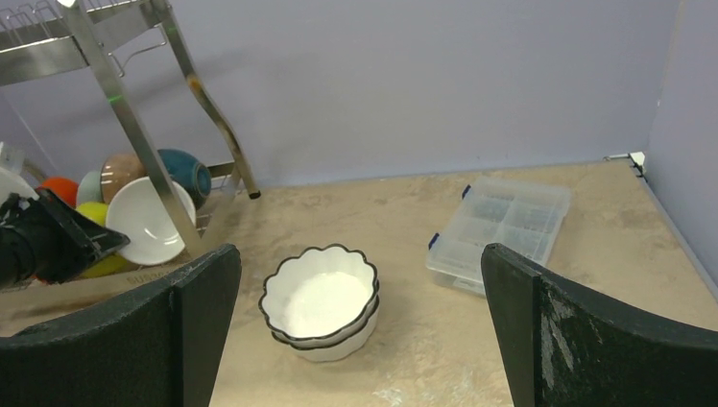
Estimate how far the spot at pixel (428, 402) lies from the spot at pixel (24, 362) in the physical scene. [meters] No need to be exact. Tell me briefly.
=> From the spot at pixel (24, 362) to the spot at pixel (428, 402) it is 0.42 m.
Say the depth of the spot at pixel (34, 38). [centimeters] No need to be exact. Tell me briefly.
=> The distance between the lens and the spot at pixel (34, 38) is 59 cm.
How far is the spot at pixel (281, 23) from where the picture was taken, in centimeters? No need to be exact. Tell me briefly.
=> The spot at pixel (281, 23) is at a depth of 67 cm.
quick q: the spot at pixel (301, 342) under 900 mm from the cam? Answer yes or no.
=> yes
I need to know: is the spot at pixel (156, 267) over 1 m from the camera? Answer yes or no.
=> no
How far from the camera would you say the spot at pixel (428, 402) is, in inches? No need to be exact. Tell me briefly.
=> In camera coordinates, the spot at pixel (428, 402) has a depth of 16 in.
